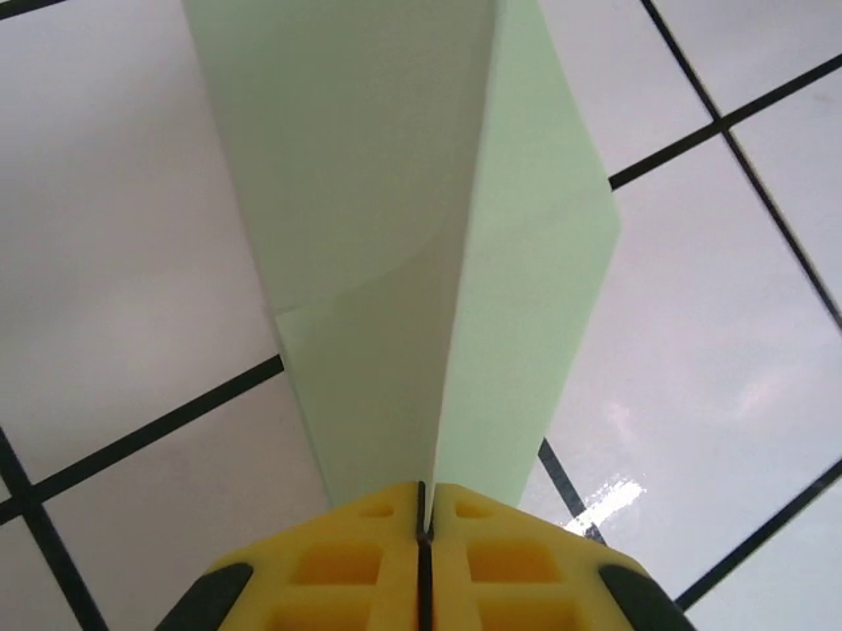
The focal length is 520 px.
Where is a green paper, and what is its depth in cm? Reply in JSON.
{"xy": [425, 196], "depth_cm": 13.3}
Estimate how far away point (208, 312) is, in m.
0.12
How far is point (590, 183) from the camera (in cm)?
14.1
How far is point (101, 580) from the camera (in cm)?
10.4
